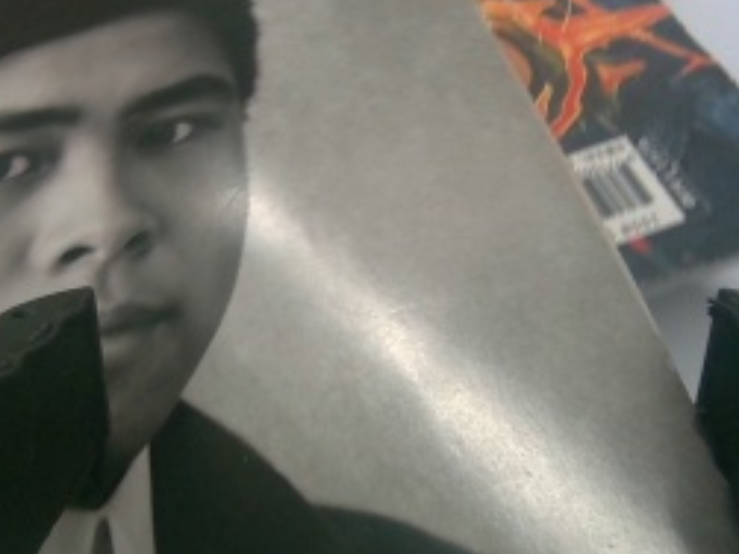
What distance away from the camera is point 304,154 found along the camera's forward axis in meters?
0.110

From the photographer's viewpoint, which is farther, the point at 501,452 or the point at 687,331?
the point at 687,331

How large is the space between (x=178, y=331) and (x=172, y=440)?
1.6 centimetres

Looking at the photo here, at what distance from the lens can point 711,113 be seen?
120 mm

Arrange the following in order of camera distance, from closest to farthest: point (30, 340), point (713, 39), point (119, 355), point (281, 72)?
point (30, 340)
point (119, 355)
point (281, 72)
point (713, 39)

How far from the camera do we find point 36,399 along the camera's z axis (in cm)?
7.1

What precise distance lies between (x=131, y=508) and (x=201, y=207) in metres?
0.048

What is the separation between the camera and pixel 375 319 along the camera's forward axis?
9.4cm

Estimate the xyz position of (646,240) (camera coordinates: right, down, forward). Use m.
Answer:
(0.045, -0.006, 0.106)

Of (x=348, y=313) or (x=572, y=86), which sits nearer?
(x=348, y=313)

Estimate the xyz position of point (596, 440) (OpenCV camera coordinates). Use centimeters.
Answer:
(3.0, 2.1, 8.5)

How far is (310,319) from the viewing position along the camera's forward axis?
0.095m

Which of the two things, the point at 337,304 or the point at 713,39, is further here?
the point at 713,39

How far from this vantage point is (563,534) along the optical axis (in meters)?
0.081

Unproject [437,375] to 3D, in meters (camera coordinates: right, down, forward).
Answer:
(0.009, 0.014, 0.090)

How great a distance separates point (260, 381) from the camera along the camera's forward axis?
0.092 metres

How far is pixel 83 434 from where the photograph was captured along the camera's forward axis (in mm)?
82

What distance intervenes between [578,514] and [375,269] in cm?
4.3

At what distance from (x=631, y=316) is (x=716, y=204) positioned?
35 millimetres

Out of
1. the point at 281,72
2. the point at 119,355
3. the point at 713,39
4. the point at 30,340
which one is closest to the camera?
the point at 30,340

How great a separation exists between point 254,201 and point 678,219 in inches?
2.82

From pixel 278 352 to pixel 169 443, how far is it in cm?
2.0

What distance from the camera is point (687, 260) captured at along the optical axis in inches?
4.22
